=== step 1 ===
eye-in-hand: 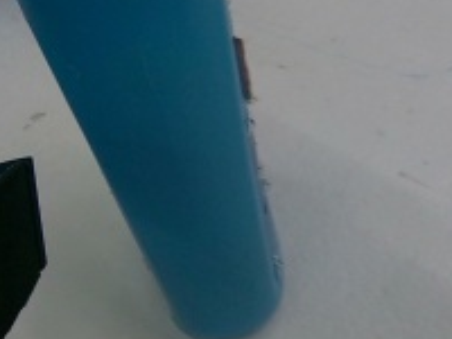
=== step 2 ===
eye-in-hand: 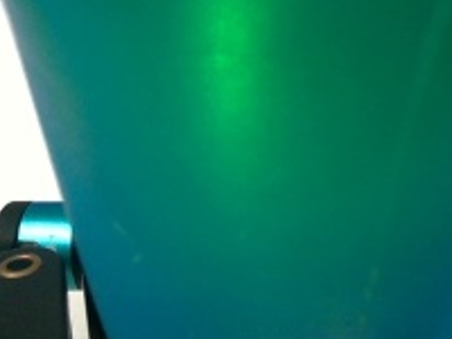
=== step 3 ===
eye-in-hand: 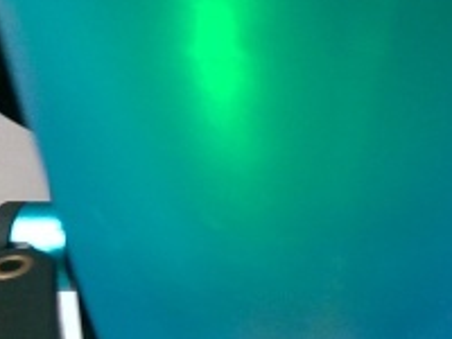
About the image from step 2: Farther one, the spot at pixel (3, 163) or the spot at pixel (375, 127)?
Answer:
The spot at pixel (3, 163).
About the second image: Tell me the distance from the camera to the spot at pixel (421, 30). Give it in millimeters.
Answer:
38 mm.
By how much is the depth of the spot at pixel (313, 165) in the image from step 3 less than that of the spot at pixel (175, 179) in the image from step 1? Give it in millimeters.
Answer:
73 mm.
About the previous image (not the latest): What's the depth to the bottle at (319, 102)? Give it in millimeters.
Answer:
41 mm.
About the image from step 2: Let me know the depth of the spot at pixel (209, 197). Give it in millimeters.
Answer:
48 mm.
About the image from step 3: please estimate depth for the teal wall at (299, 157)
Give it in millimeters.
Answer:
45 mm.
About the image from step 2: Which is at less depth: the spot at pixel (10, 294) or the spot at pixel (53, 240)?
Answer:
The spot at pixel (10, 294).
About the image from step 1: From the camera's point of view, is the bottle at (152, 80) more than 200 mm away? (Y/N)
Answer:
N.
